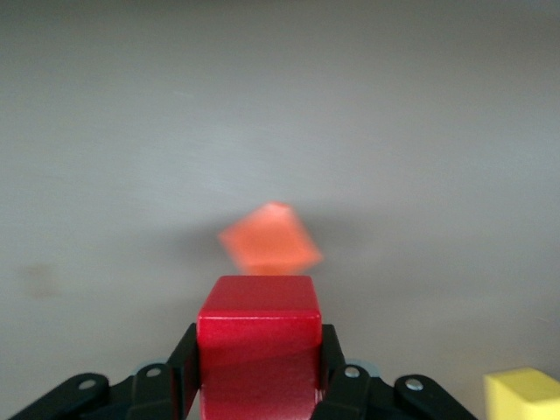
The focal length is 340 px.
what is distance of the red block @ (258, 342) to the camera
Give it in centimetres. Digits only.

13.8

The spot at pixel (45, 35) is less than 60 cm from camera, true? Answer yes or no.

Yes.

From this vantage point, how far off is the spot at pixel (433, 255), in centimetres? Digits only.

31.4

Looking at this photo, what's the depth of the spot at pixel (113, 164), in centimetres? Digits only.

28.4

